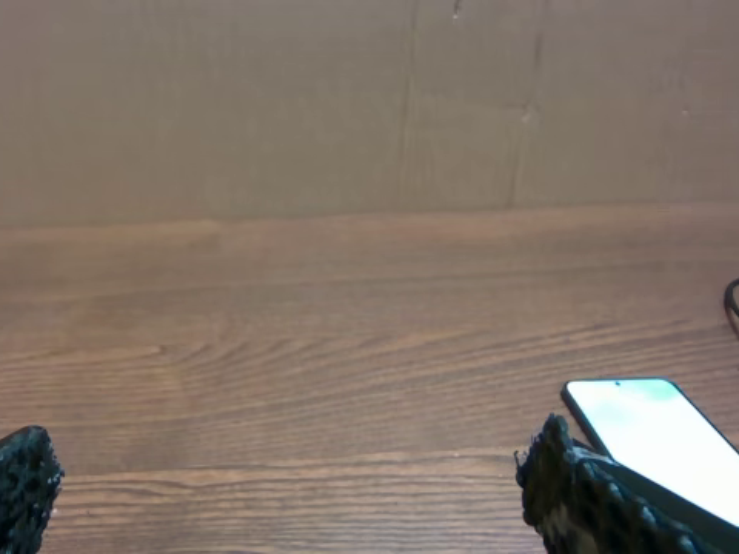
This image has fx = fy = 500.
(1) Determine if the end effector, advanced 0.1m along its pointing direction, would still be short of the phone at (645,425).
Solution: Yes.
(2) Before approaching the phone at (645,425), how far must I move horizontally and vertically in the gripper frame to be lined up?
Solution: Right by 216mm, then down by 146mm.
